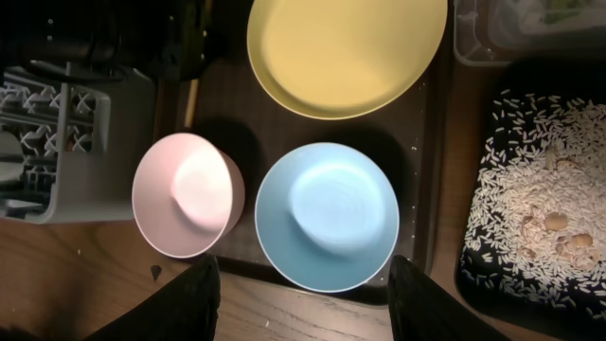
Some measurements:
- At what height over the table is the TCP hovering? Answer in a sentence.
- The drop is 198 millimetres.
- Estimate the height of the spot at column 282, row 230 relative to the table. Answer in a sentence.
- It's 21 millimetres up.
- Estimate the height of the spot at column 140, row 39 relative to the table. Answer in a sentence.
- It's 111 millimetres up.
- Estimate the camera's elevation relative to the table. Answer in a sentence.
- The camera is at 289 millimetres.
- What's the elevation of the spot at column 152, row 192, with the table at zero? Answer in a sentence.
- Its height is 30 millimetres.
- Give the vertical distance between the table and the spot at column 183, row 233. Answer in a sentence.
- Its height is 17 millimetres.
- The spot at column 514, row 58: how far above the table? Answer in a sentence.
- It's 0 millimetres up.
